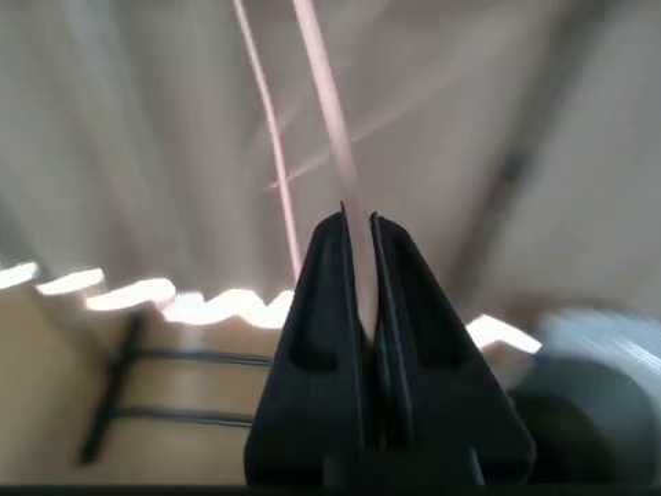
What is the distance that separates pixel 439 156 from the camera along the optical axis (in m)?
0.874

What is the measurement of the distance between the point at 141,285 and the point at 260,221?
446mm

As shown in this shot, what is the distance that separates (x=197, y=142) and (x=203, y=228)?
25.8 centimetres

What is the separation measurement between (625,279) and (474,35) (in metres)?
0.865

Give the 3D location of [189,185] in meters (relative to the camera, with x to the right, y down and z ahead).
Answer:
(-0.293, -0.130, 0.932)

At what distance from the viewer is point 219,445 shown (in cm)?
105.9

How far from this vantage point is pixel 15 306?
1246 mm

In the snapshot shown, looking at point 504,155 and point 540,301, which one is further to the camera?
point 540,301

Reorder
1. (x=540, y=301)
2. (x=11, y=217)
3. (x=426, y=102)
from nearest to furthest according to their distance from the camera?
(x=426, y=102) < (x=11, y=217) < (x=540, y=301)

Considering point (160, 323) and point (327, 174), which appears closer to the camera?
point (327, 174)

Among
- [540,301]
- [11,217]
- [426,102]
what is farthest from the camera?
[540,301]

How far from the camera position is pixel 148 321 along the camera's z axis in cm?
123.7

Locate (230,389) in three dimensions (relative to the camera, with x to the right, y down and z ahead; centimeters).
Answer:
(-25.3, 36.0, 114.1)

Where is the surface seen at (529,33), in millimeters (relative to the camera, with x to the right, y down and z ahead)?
(303, -326, 684)

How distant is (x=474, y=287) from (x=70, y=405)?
109.4 centimetres

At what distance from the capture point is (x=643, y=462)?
0.835 meters

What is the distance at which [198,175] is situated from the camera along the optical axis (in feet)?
2.985

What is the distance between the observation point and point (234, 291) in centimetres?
127.9

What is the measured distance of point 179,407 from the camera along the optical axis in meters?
1.107

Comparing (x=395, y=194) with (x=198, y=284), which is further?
(x=198, y=284)

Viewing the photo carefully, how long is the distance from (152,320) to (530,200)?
3.335 feet

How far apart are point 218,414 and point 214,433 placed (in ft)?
0.149

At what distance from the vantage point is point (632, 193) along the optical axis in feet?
3.203
